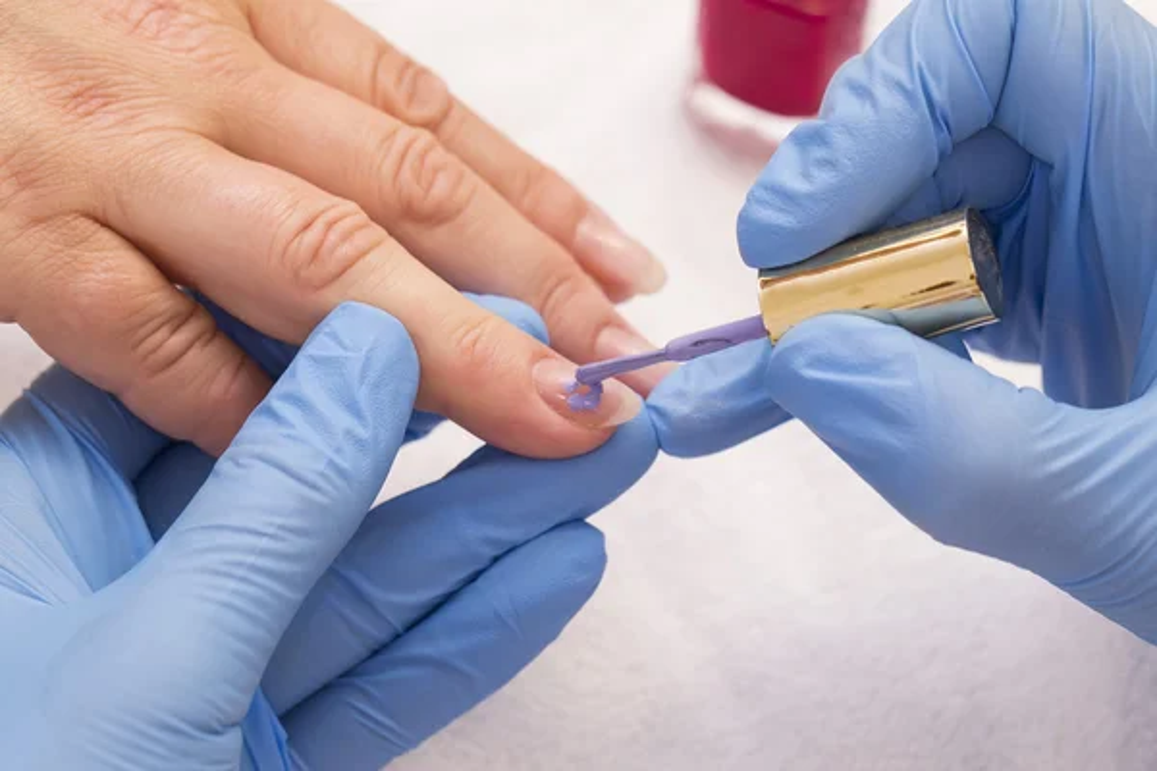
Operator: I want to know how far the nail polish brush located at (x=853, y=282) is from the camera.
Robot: 0.24 metres
